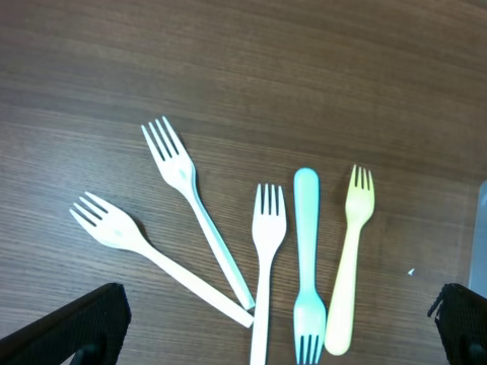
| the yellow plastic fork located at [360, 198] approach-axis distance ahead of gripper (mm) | 180 |
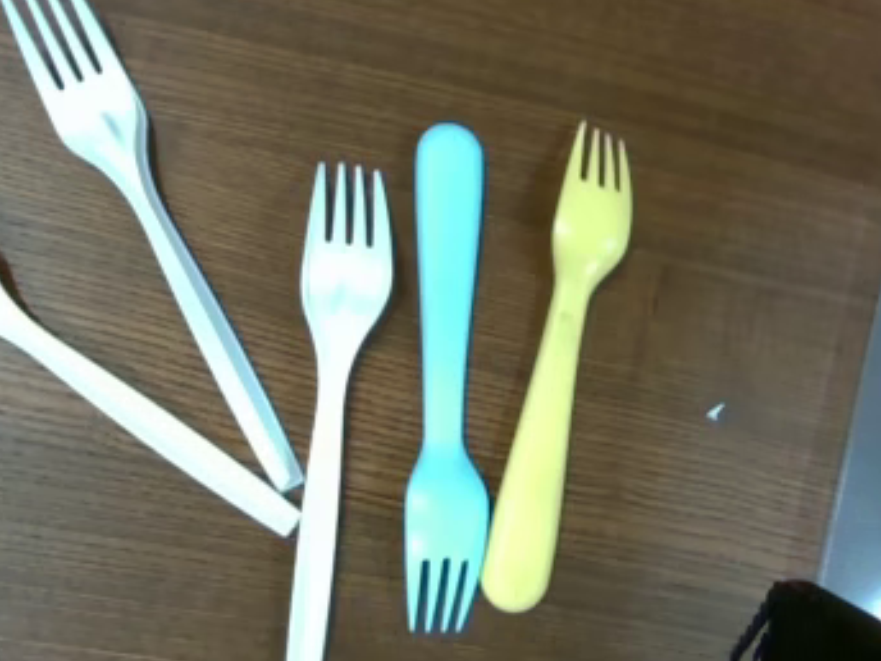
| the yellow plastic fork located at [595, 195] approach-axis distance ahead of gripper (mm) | 188 |
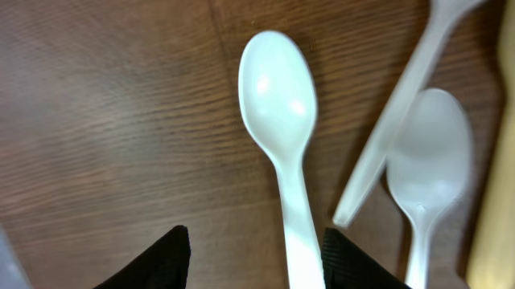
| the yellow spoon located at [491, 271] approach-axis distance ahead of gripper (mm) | 24 |
